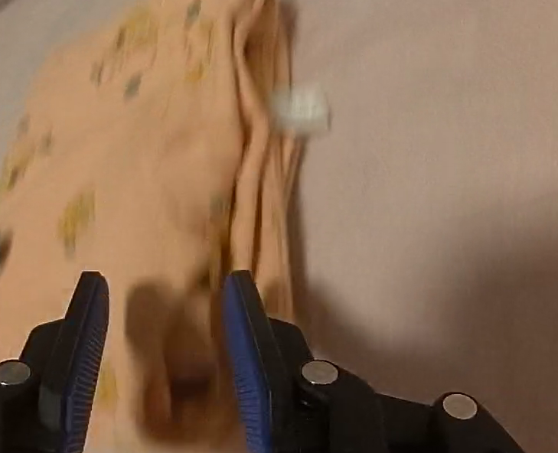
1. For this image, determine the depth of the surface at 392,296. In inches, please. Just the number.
5.5
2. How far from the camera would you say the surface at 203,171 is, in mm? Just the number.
160
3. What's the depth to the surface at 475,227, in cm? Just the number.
13.5
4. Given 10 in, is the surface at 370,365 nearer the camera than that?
Yes.
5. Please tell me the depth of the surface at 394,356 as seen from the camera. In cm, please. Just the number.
13.2
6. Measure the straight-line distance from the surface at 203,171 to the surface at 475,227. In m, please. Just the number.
0.092
